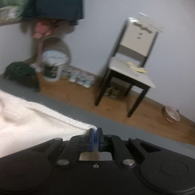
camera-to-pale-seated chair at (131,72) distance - 0.861 meters.
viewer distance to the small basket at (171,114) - 1.313 meters.
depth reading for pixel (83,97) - 1.032 meters.
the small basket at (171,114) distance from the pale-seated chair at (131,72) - 1.006 meters.
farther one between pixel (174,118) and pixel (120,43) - Pixel (174,118).
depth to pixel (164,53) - 1.100 meters.
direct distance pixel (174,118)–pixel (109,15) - 1.545 meters.
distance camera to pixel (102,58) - 1.291 meters.
